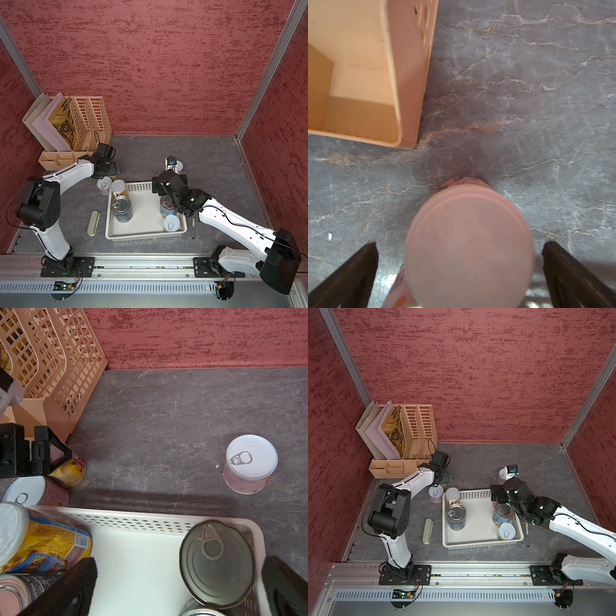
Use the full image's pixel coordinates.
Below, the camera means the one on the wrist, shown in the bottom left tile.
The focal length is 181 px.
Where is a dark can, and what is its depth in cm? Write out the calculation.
Position in the image: (217, 564)
Opposite edges: (182, 576), (253, 552)
Apparent size = sqrt((253 - 182)^2 + (576 - 552)^2) = 75 px
Actual size ≈ 7.4 cm
Distance = focal length * actual size / apparent size = 181 * 7.4 / 75 = 17.9 cm
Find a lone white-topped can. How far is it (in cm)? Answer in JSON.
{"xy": [250, 461], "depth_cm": 27.9}
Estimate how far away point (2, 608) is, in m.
0.187
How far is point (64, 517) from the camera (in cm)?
28.2
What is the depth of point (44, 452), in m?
0.251
